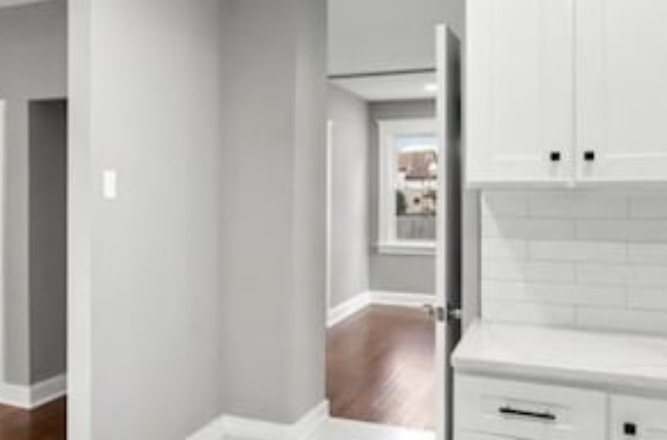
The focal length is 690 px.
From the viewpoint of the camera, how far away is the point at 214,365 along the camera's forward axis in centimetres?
391

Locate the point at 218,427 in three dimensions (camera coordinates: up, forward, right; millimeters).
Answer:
(-1175, 3922, -665)

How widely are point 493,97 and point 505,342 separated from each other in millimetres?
781

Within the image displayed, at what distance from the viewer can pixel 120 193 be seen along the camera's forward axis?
300cm

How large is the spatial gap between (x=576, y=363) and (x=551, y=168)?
24.0 inches

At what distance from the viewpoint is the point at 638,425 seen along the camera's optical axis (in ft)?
6.43

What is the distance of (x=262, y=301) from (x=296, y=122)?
3.34ft

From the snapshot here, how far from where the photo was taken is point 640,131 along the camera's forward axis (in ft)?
7.37

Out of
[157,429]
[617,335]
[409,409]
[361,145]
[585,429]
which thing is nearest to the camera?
[585,429]

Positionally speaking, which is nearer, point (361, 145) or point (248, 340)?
point (248, 340)

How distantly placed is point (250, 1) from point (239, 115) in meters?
0.66

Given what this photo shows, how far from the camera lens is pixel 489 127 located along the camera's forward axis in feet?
7.76

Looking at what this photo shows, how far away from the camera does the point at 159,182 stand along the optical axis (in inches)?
130

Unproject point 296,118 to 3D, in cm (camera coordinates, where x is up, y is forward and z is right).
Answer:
(57, 383, -22)

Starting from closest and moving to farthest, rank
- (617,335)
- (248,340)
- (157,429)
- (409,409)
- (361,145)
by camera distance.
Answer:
(617,335), (157,429), (248,340), (409,409), (361,145)

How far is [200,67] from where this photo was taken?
368 cm

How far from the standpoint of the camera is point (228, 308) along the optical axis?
395cm

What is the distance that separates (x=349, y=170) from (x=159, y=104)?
204 inches

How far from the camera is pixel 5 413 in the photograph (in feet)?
13.9

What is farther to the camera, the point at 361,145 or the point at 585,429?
the point at 361,145

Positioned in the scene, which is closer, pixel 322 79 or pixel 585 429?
pixel 585 429

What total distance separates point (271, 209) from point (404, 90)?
4.85 meters

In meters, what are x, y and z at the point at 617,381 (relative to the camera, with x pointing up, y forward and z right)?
(-0.41, 1.97, 0.71)
